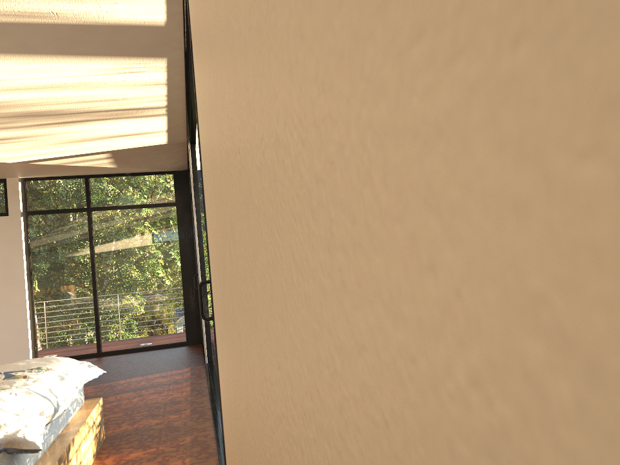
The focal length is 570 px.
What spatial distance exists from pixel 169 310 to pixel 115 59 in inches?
199

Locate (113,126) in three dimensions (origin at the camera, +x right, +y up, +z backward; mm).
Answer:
(-1753, 946, -5232)

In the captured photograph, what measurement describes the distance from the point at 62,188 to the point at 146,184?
107cm

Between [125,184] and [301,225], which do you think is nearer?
[301,225]

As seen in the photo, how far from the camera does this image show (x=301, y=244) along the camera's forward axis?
0.25 metres

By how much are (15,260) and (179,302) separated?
2.14 meters

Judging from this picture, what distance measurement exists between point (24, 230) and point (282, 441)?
841 centimetres

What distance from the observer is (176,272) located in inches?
324

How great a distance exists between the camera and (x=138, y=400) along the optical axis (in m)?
4.95

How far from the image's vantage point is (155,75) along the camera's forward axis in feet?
13.6

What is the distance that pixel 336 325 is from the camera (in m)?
0.20

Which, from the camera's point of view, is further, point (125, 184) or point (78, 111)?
point (125, 184)

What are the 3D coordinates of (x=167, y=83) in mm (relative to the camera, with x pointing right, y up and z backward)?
(-1068, 1124, -4382)

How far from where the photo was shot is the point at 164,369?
635 centimetres

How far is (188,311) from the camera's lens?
8226 mm

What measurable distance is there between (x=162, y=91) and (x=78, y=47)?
3.80 ft

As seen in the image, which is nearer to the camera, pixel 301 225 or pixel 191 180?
pixel 301 225

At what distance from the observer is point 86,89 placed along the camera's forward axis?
4121mm

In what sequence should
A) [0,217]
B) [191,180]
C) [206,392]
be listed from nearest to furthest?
1. [206,392]
2. [191,180]
3. [0,217]

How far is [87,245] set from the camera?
8.03 meters

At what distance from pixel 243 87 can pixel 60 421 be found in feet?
10.3

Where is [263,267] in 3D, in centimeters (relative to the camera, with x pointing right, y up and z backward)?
(-3, -2, -39)

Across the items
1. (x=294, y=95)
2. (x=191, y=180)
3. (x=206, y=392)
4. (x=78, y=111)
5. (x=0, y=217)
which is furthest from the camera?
(x=0, y=217)
